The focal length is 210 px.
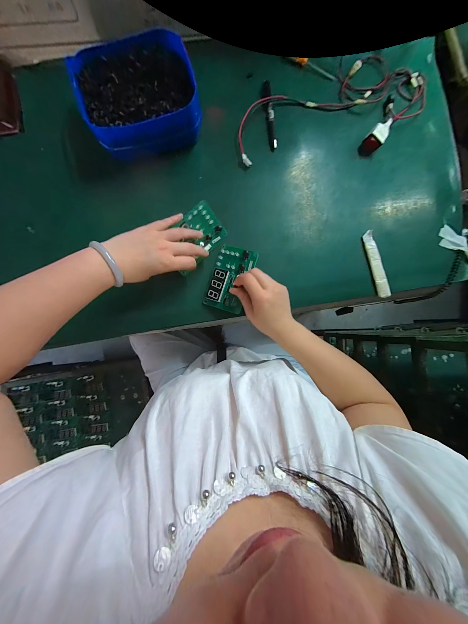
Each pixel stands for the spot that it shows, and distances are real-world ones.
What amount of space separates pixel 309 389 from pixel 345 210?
369 millimetres

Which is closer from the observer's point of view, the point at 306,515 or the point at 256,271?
the point at 306,515

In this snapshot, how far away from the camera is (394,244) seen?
42.7 centimetres

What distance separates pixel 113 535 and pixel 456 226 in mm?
732

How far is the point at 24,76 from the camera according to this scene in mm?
400

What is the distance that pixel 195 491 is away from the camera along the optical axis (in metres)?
0.18

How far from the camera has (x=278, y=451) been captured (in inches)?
8.30

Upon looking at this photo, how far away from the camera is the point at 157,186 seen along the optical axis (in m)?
0.52

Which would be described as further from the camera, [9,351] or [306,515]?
[9,351]

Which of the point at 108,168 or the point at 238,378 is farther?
the point at 108,168

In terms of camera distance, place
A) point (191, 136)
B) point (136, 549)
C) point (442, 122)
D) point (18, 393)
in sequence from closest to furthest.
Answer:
point (136, 549) < point (191, 136) < point (442, 122) < point (18, 393)

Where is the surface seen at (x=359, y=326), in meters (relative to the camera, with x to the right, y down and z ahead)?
(0.792, 0.092, 1.291)

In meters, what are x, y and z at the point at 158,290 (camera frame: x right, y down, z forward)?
(-0.149, -0.042, 0.404)

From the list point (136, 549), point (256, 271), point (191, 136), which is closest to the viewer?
point (136, 549)

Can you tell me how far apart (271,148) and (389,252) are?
0.33 m

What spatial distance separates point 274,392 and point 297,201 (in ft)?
1.23

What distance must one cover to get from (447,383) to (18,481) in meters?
0.78

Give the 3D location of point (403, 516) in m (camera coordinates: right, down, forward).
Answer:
(0.135, 0.163, 0.164)

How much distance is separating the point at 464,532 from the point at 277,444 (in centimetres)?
14.0

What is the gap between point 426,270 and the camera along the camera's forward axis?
42.8 cm

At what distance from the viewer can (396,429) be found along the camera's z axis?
0.723 ft

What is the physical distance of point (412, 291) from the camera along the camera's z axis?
446mm

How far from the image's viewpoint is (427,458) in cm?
19.4
